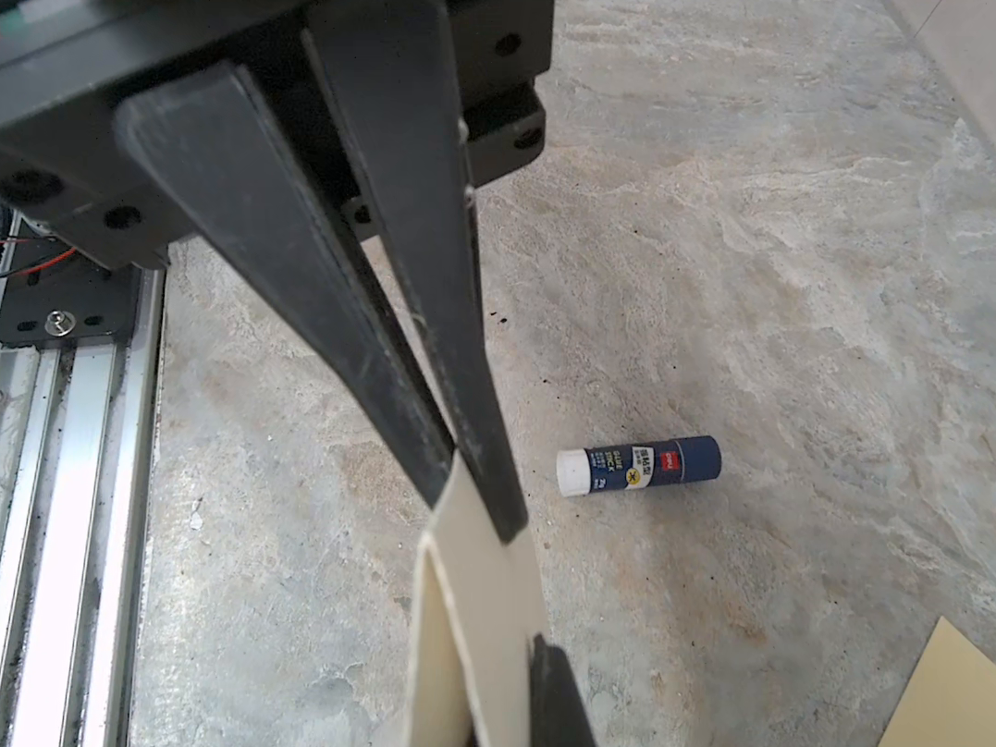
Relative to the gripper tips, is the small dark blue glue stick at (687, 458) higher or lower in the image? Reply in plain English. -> In the image, the small dark blue glue stick at (687, 458) appears higher than the gripper tips.
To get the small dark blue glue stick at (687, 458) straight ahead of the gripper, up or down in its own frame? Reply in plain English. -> In the gripper's frame, the vertical direction toward the small dark blue glue stick at (687, 458) is down.
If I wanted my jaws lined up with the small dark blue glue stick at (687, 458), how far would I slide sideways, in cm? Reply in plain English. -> Centering the tool tip on the small dark blue glue stick at (687, 458) calls for a sideways translation of 9.8 cm right.
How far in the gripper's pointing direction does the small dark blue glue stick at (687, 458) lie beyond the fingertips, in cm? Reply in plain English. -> The forward offset of the small dark blue glue stick at (687, 458) from the gripper's fingertips along the gripper's axis is 23.8 cm.
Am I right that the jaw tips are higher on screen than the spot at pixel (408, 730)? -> Yes.
